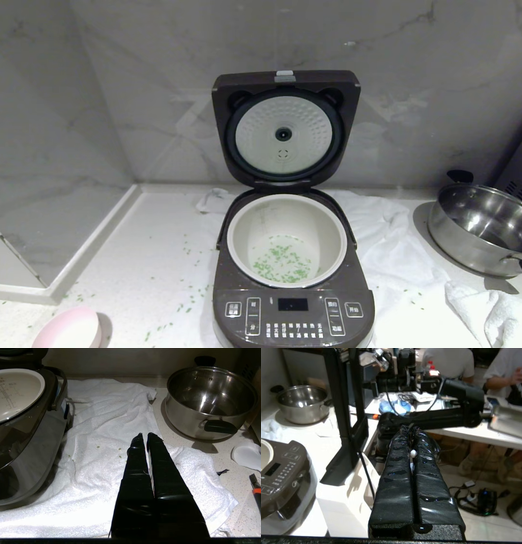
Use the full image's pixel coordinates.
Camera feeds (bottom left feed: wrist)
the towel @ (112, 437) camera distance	52 centimeters
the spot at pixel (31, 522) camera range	38 centimeters
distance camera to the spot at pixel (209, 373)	59 centimeters
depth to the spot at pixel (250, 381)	56 centimeters
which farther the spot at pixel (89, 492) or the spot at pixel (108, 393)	the spot at pixel (108, 393)
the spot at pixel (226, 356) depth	63 centimeters
